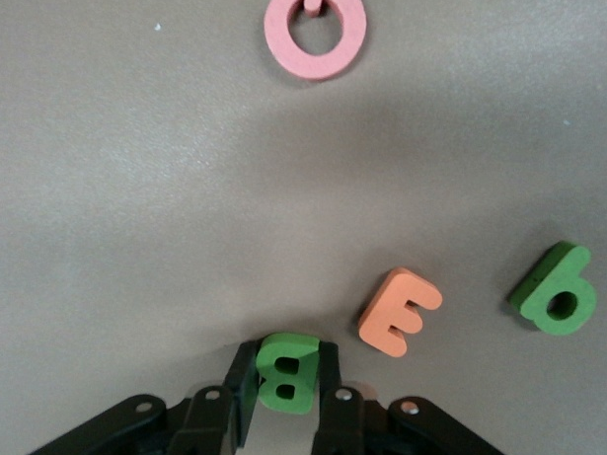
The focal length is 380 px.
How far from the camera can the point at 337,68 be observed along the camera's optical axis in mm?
126

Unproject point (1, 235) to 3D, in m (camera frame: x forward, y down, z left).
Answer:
(0.154, 0.003, 0.121)

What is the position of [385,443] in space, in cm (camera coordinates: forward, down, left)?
(10.4, 6.0, -2.3)

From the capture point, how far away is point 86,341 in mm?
162

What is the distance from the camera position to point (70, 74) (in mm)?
139

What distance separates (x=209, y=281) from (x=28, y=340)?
0.280 ft

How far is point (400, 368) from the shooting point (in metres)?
0.16

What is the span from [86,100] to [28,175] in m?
0.04

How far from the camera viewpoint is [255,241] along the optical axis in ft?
0.49

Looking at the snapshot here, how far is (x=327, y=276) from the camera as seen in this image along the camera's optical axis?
15.0 cm

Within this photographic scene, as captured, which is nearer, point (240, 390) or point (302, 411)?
point (240, 390)

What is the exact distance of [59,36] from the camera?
137 mm

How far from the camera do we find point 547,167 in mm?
136

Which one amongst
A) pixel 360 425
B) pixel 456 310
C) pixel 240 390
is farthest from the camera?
pixel 456 310

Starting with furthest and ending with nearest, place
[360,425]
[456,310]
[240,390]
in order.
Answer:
[456,310]
[240,390]
[360,425]

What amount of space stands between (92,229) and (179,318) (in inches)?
1.93

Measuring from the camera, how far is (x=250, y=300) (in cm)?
15.4

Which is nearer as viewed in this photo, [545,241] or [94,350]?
[545,241]

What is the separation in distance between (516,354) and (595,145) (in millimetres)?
85

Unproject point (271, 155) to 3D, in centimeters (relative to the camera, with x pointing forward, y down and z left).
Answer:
(14.1, -2.6, 1.2)

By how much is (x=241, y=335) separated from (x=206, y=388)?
0.04 metres

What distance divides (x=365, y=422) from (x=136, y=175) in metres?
0.12

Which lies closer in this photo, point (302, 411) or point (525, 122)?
point (525, 122)
